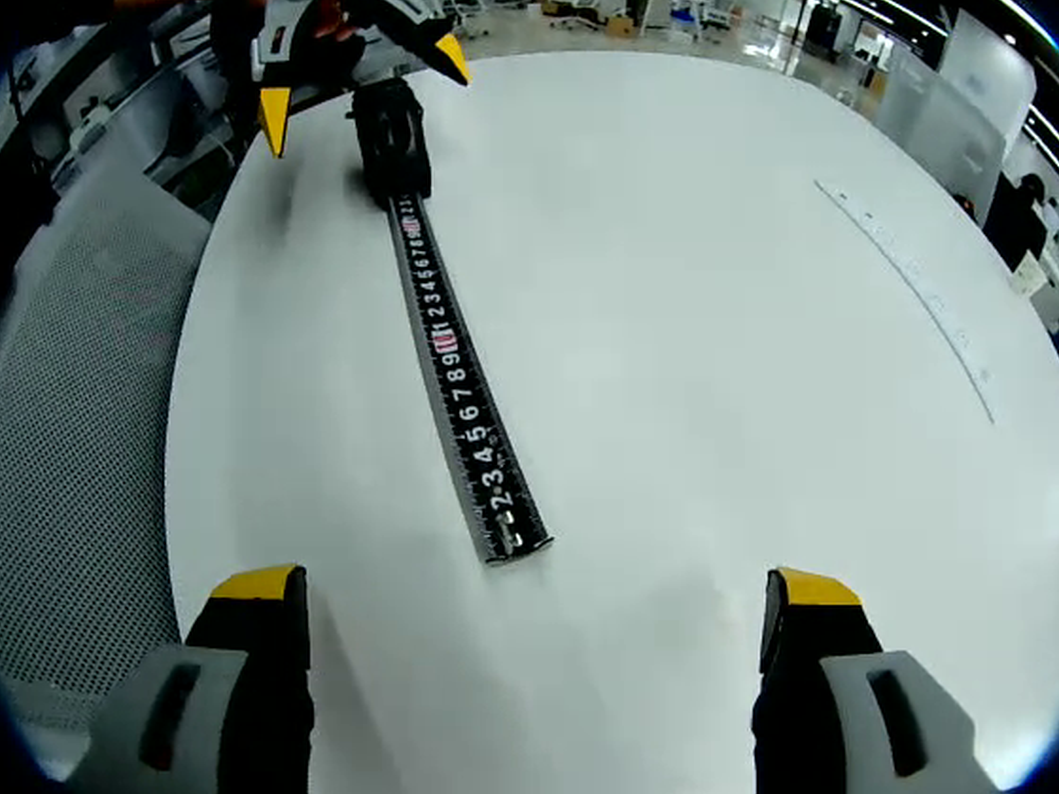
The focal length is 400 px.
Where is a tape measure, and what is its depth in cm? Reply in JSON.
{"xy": [522, 535], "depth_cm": 14.7}
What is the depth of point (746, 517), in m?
0.150
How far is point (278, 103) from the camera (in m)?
0.180
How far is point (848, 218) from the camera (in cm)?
26.3
